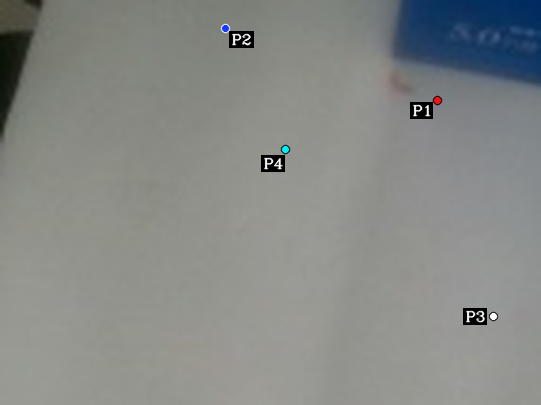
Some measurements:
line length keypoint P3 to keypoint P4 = 0.098 m.
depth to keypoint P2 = 0.328 m.
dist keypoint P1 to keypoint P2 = 0.087 m.
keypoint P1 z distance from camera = 0.313 m.
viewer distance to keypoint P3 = 0.287 m.
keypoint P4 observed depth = 0.311 m.
